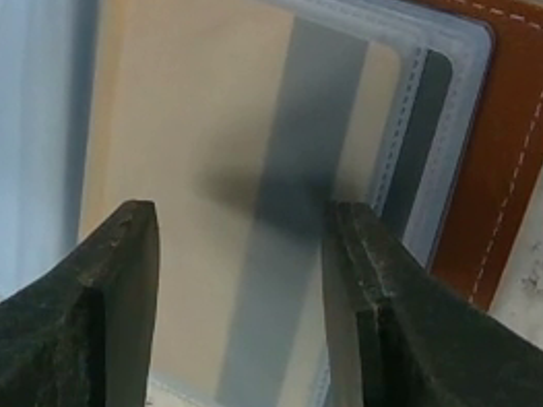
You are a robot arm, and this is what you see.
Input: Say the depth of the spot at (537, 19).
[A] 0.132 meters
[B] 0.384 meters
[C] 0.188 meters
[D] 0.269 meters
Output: [A]
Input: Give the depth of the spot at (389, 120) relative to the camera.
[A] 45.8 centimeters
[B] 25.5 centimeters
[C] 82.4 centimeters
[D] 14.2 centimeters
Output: [D]
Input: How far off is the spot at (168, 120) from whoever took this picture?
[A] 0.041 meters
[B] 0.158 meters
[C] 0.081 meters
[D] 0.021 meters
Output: [B]
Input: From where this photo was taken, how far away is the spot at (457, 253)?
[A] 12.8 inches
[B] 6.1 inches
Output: [B]
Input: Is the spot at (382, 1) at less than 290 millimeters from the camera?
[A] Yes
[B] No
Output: [A]
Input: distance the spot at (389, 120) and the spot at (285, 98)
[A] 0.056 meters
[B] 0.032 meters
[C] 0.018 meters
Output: [C]
